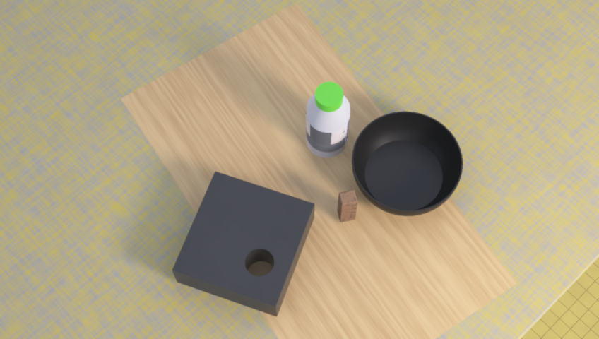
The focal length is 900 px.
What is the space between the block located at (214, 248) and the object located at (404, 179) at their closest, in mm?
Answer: 53
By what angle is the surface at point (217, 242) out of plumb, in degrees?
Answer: 90
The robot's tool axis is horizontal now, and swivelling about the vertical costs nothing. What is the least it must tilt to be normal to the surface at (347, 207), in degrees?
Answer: 1
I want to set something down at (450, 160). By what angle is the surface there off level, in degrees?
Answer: 62
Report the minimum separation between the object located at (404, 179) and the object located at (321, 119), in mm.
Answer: 14
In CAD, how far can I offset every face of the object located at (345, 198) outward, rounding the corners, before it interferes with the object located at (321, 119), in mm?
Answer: 66
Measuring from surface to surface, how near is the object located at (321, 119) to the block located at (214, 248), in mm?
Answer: 73
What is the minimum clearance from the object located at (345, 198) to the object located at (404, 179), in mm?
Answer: 11
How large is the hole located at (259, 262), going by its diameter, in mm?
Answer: 31
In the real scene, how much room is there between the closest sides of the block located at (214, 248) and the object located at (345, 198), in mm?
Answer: 27
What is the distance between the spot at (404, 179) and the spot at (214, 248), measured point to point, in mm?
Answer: 233
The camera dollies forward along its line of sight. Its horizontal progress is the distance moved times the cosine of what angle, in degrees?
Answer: 65
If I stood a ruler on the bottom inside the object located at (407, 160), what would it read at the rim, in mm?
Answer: 40
